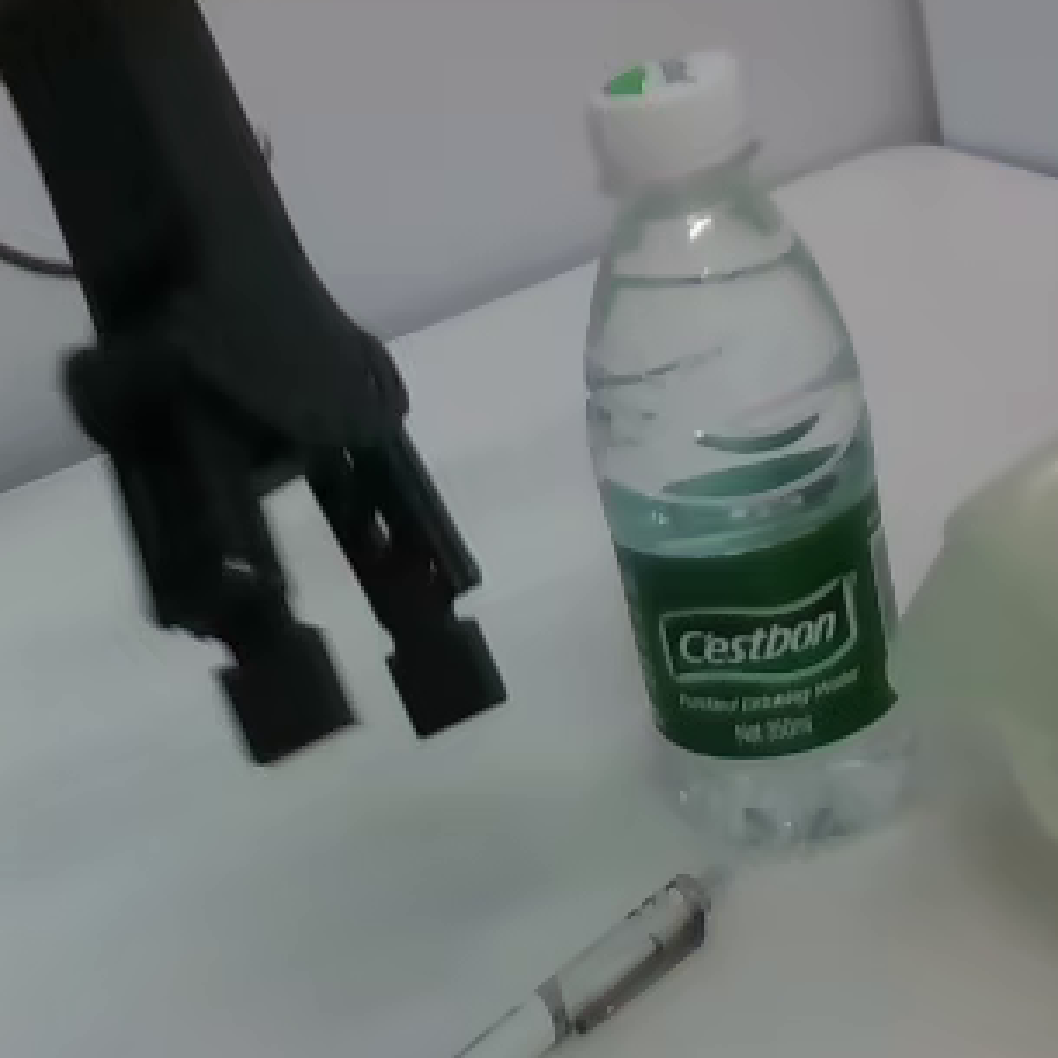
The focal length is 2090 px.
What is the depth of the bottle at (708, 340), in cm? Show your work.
Actual span ≈ 17.6 cm
Endpoints: (648, 67), (820, 839)
Span in pixels = sqrt((820 - 648)^2 + (839 - 67)^2) = 791 px
Depth = focal length * actual span / span in pixels = 2090 * 17.6 / 791 = 46.5 cm
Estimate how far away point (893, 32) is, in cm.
87.8
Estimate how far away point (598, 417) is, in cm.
46.4
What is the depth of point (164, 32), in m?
0.422
